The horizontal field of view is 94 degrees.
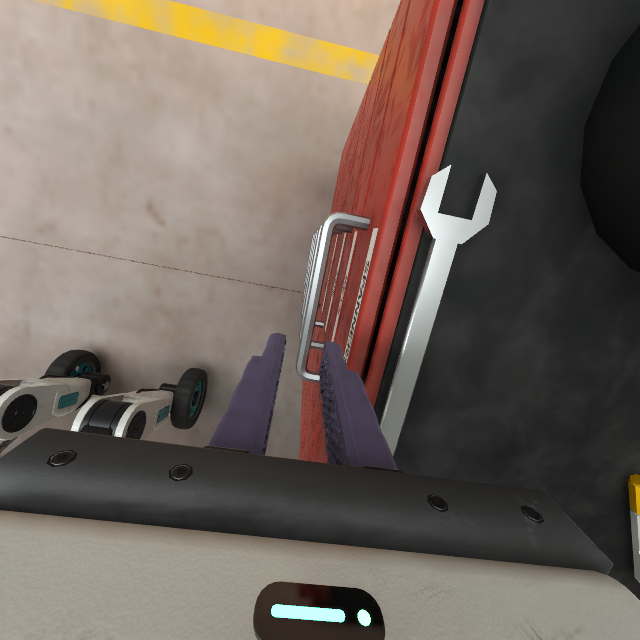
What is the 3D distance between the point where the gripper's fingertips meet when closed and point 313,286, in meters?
0.093

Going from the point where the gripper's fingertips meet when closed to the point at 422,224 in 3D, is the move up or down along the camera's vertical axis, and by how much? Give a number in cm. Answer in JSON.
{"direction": "up", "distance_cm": 9.0}

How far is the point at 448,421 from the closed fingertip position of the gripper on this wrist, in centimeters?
14.0

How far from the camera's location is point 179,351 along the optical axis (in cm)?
110.7

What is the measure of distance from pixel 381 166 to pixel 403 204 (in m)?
0.066

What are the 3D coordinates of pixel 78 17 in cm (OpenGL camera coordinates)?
(-68.3, 85.5, -83.5)

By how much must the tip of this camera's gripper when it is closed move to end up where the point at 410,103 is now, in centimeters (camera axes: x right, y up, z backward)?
(7.4, 17.1, 0.5)

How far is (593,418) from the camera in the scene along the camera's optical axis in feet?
0.824

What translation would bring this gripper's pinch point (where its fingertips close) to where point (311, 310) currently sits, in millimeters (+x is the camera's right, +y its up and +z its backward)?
(4, 33, -80)

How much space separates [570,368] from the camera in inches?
9.36

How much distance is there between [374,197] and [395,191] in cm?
5.4

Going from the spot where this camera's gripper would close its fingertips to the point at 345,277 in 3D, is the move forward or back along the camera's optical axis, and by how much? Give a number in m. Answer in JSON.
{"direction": "forward", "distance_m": 0.144}

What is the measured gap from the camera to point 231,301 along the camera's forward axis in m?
1.065

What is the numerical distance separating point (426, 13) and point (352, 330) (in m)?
0.228

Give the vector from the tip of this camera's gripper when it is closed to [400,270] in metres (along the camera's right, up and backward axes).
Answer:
(0.071, 0.060, -0.010)

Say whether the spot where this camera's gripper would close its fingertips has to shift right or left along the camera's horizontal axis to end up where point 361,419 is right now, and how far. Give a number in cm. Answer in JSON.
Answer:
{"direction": "right", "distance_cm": 2.8}

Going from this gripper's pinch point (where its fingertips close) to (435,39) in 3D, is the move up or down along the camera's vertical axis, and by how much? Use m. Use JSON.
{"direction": "up", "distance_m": 0.204}

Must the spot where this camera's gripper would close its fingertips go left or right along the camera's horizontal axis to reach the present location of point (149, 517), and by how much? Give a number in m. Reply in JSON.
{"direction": "left", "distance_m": 0.019}

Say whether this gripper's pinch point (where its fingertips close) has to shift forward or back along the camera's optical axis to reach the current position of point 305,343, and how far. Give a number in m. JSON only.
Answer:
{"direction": "forward", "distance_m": 0.088}

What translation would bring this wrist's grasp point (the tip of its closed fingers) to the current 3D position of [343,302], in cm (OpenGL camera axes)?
(3.9, 4.4, -13.2)
